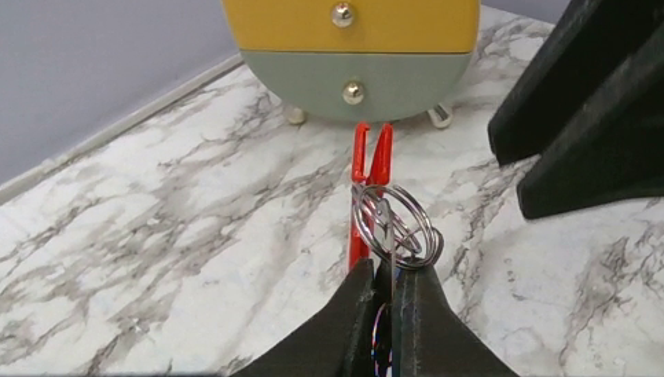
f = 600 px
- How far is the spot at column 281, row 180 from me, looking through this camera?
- The depth is 22.7 inches.
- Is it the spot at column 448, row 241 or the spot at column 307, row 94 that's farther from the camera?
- The spot at column 307, row 94 is further.
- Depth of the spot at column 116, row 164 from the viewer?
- 25.0 inches.
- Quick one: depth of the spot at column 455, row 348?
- About 3.4 inches.
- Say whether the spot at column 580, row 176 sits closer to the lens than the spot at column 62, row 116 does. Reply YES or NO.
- YES.
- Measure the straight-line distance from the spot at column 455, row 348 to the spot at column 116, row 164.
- Roughly 23.6 inches in a straight line.
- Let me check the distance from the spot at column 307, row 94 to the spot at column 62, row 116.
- I'd say 10.6 inches.
